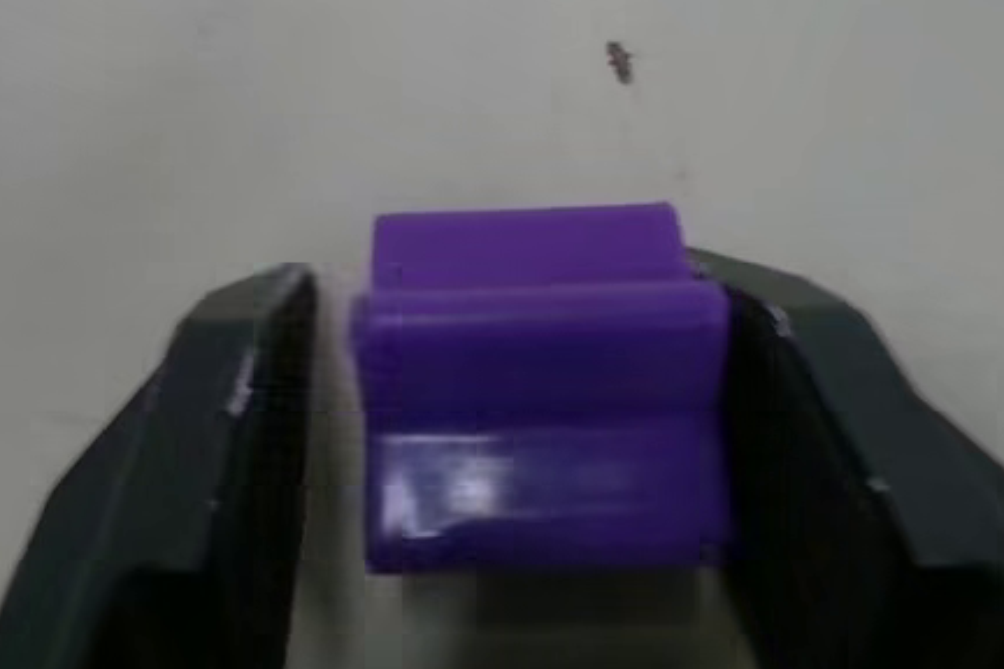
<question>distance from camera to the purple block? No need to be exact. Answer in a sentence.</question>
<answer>I'd estimate 8 cm.</answer>
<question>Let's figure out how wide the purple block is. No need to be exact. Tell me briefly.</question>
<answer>About 3 cm.</answer>
